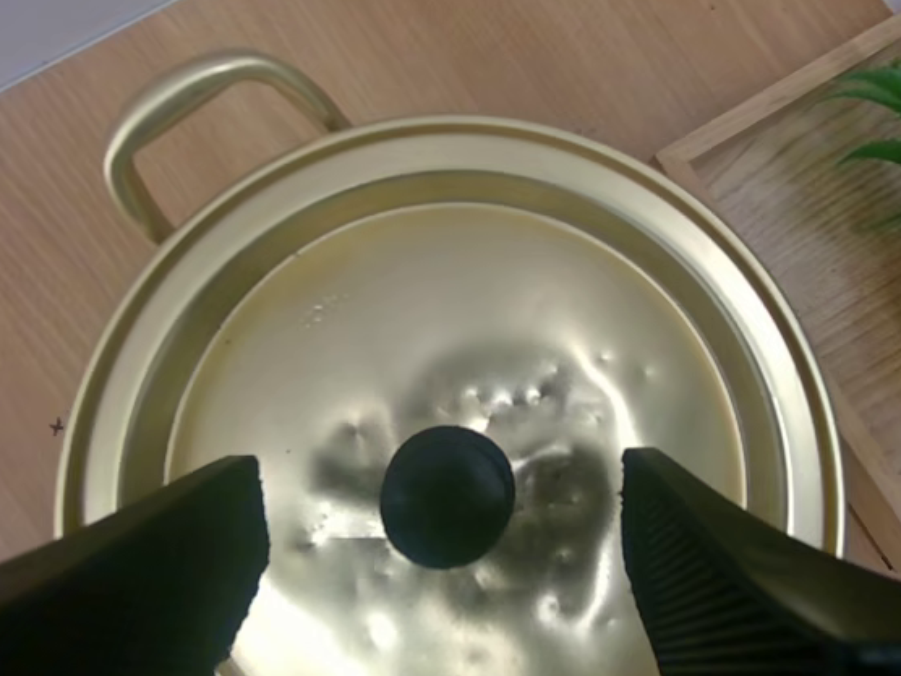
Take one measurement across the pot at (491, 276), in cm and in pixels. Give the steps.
Actual size ≈ 17.0 cm
Edge pixels: (89, 369), (840, 479)
Size in pixels = √((840 - 89)² + (479 - 369)²) = 759 px
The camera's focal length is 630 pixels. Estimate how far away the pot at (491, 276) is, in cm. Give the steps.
Distance from the camera = focal length × actual size / size in pixels = 630 × 17.0 / 759 = 14.1 cm
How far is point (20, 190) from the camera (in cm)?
21.9
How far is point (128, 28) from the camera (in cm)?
23.1
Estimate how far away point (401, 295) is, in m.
0.148
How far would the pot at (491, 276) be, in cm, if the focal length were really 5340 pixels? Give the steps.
Distance from the camera = focal length × actual size / size in pixels = 5340 × 17.0 / 759 = 119.6 cm
